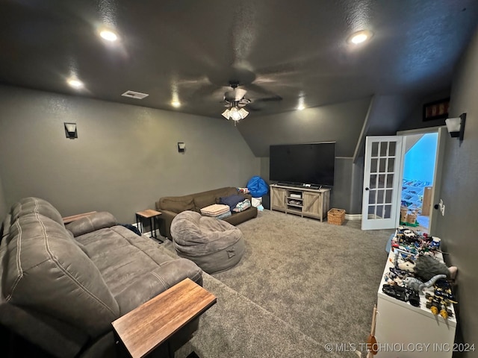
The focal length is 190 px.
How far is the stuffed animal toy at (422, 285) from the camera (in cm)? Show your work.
Endpoints: (403, 281), (446, 278)
True size ≈ 31.7 cm
Apparent size = √((446 - 403)² + (281 - 278)²) = 43 px
Depth = focal length × true size / apparent size = 190 × 31.7 / 43 = 140.1 cm
